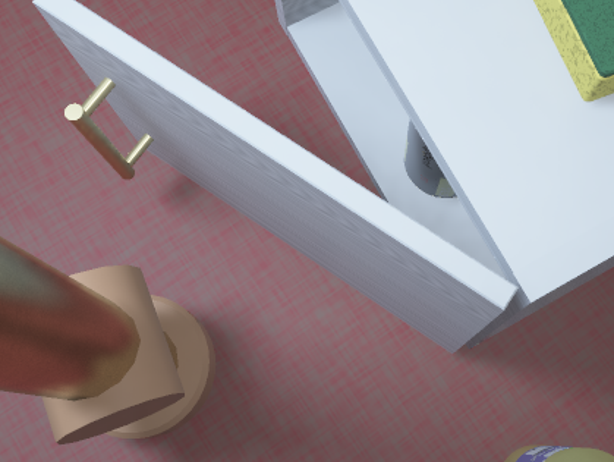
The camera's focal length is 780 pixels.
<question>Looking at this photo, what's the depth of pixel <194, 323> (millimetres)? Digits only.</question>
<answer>588</answer>
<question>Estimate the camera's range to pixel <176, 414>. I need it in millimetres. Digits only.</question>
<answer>571</answer>
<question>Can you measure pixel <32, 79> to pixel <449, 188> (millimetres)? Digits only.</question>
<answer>362</answer>
